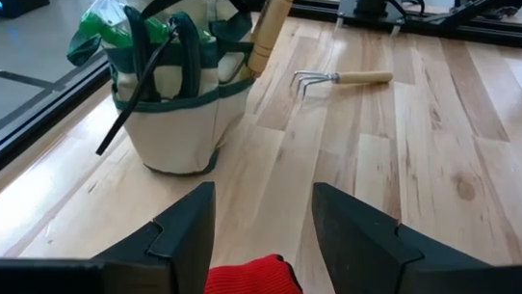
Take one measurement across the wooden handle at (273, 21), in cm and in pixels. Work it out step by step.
Physical size ≈ 2.1 cm
Edges: (260, 16), (283, 25)
Size in pixels = √((283 − 260)² + (25 − 16)²) = 25 px
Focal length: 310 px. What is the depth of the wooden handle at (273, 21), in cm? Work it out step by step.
Distance from the camera = focal length × physical size ÷ size in pixels = 310 × 2.1 ÷ 25 = 26.0 cm
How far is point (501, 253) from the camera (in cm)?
27.0
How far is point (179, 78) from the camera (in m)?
0.239
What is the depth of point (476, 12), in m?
0.567
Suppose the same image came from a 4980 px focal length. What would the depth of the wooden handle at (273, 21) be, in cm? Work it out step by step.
Distance from the camera = focal length × physical size ÷ size in pixels = 4980 × 2.1 ÷ 25 = 418.3 cm
